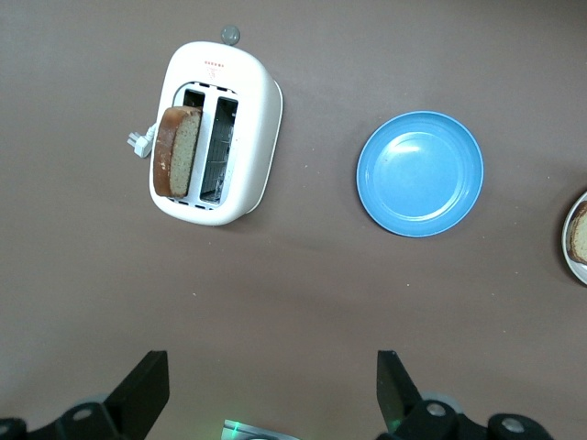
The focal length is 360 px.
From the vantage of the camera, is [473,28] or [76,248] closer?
[473,28]

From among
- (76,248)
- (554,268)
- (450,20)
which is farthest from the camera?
(76,248)

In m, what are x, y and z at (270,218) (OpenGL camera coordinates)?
(-0.045, 0.009, -0.610)

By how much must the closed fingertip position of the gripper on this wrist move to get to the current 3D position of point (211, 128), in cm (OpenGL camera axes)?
(-9.4, 17.9, -26.9)

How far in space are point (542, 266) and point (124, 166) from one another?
73.4 centimetres

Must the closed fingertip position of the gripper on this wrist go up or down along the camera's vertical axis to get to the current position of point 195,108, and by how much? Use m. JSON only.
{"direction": "up", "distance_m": 0.199}

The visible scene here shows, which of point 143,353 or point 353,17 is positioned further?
point 143,353

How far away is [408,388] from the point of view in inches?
4.62

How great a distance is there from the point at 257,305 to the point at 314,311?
103 mm

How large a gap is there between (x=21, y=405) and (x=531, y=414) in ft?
3.238

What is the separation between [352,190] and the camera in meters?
0.592

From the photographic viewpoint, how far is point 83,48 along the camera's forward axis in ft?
1.896

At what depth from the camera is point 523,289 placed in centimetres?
60.5

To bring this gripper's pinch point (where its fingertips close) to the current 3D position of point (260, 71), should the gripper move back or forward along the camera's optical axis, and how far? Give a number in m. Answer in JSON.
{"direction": "forward", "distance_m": 0.258}

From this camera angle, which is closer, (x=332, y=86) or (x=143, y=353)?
(x=332, y=86)

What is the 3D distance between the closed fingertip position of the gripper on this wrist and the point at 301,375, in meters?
0.543

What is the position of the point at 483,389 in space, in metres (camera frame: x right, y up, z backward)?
(0.342, -0.302, -0.643)

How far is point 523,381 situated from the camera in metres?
0.635

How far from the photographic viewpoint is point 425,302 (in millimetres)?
620

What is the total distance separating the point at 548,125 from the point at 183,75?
1.798 feet

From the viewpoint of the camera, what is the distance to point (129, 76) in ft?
1.906

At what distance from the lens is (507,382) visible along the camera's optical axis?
0.638 m

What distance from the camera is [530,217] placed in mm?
583

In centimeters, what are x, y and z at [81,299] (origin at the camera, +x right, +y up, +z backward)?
(-40.4, -14.1, -66.1)

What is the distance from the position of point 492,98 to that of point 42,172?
76.6 centimetres

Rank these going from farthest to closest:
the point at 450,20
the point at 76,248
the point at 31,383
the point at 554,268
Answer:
the point at 31,383 → the point at 76,248 → the point at 554,268 → the point at 450,20

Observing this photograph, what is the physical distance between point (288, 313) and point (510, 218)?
16.17 inches
